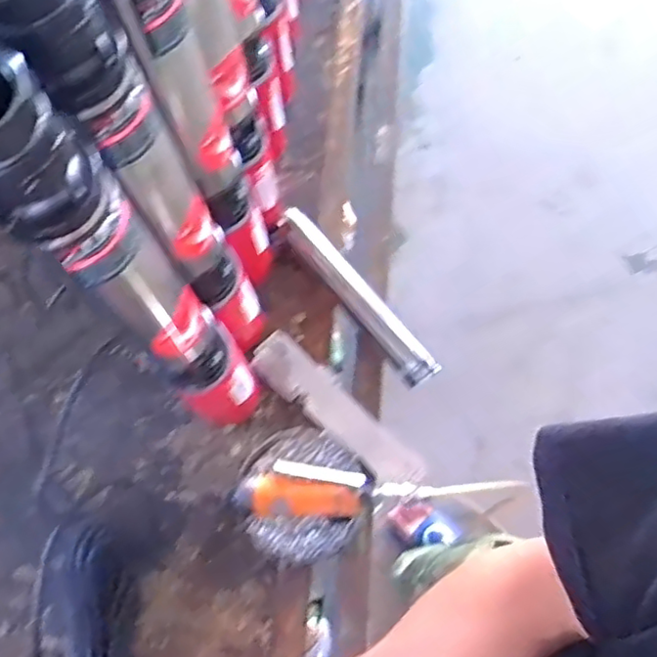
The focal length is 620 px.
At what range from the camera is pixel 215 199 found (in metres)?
0.598

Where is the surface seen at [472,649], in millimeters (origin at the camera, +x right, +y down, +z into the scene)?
(105, 235, 451)

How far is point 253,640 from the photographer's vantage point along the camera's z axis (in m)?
0.657

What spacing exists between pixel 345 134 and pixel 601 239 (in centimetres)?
117.7

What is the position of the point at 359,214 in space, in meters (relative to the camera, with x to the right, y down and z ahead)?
(0.041, -0.153, 0.832)

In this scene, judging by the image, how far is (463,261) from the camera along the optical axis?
1.960 metres

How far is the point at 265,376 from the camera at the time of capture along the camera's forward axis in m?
0.759

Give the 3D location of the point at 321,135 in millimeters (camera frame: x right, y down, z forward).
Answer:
(-11, -278, 889)

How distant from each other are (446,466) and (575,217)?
811 mm

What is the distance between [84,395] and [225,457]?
7.23 inches

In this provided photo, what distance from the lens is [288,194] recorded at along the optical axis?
86.7cm

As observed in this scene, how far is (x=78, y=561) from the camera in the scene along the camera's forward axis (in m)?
0.654

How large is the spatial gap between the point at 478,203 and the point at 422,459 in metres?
0.795

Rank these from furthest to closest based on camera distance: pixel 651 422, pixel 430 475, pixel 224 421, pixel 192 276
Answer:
pixel 430 475 > pixel 224 421 > pixel 192 276 > pixel 651 422

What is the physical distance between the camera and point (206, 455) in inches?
29.46

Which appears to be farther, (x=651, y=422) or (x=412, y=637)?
(x=412, y=637)

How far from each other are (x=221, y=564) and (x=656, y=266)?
60.71 inches

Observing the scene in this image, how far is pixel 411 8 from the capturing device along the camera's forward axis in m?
1.937

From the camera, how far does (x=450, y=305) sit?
2.004m

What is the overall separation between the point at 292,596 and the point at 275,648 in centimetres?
5.3

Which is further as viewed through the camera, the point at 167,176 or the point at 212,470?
the point at 212,470

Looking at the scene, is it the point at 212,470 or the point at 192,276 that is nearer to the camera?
the point at 192,276

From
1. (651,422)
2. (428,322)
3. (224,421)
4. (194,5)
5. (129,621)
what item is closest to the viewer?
(651,422)
